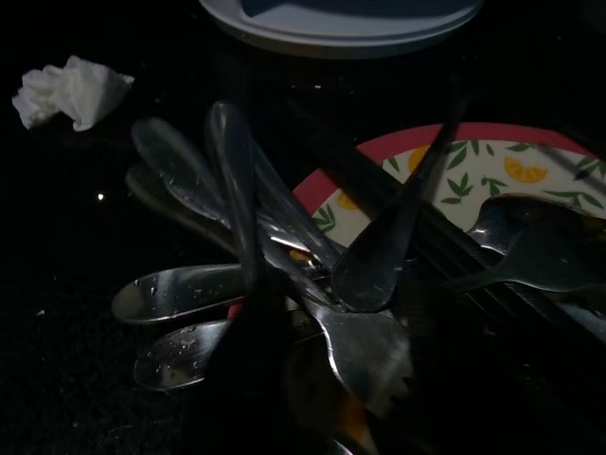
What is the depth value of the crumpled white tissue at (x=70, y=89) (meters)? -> Estimated at 0.23 meters.
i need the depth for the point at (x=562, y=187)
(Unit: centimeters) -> It's about 17 centimeters away.
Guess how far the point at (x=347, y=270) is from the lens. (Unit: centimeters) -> 11 centimeters or so.
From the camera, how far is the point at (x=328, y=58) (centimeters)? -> Approximately 27 centimeters.
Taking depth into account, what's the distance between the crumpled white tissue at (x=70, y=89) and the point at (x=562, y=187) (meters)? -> Around 0.26 meters.
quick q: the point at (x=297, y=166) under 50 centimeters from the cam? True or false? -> true
